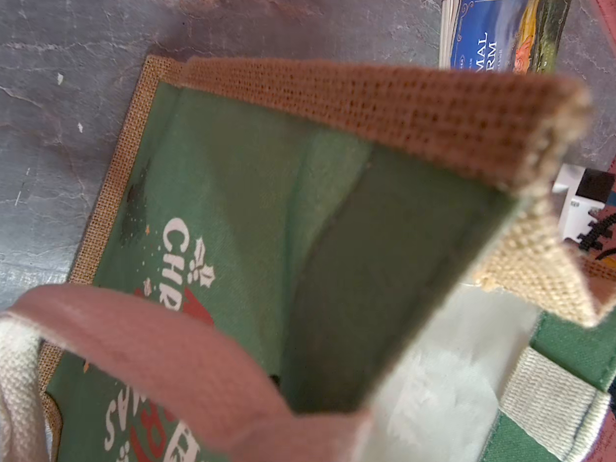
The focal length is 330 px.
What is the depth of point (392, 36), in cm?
32.0
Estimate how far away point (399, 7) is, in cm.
31.5
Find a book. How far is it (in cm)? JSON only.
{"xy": [503, 28], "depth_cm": 37.4}
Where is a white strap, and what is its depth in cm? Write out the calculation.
Location: (552, 403)
Opposite edges: (533, 438), (572, 374)
Size in the image = √((572 - 533)² + (438 - 374)²) = 75 px
True size ≈ 4.9 cm
Distance from the camera = focal length · true size / size in the image = 330 · 4.9 / 75 = 21.6 cm
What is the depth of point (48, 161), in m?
0.216
